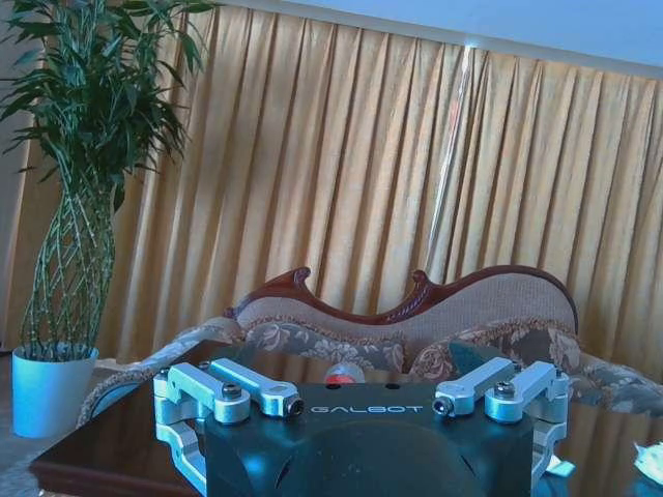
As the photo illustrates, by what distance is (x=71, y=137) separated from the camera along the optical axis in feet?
5.60

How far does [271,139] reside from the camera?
2.48m

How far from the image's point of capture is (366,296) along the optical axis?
2520mm

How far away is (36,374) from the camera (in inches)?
67.25

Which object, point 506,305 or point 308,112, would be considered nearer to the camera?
point 506,305

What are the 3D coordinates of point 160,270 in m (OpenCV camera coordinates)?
(-1.056, 0.102, 2.493)

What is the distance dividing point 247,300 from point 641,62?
8.146 ft

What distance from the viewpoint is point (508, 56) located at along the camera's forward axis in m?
2.50

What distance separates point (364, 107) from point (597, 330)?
6.582 ft

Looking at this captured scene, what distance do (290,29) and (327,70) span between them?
0.34 meters

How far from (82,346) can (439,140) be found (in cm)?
221.8

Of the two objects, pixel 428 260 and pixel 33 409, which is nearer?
pixel 33 409

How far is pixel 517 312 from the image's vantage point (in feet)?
6.18

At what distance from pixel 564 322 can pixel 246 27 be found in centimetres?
240.5

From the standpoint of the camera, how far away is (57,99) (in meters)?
1.66

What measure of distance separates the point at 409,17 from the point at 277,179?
3.790 ft

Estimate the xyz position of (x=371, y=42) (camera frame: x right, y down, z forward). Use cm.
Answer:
(23.6, -128.5, 246.7)

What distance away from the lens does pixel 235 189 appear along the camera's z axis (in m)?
2.50

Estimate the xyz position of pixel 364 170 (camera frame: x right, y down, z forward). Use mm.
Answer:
(192, -509, 2480)

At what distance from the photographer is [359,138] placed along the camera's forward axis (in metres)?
2.48
